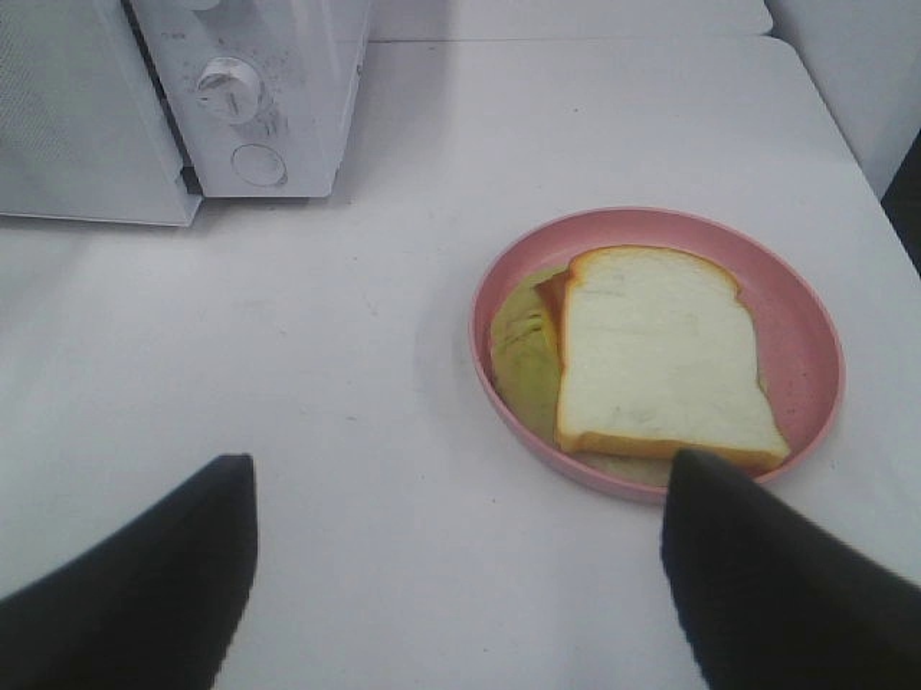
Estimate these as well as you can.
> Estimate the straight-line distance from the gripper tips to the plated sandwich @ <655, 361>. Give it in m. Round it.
0.28
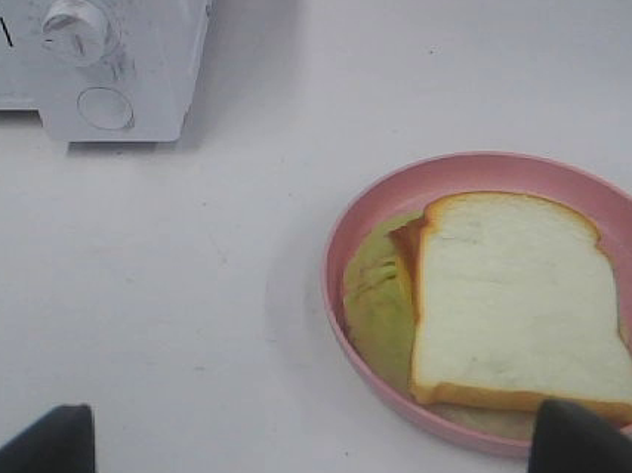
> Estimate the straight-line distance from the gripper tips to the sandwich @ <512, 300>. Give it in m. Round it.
0.28
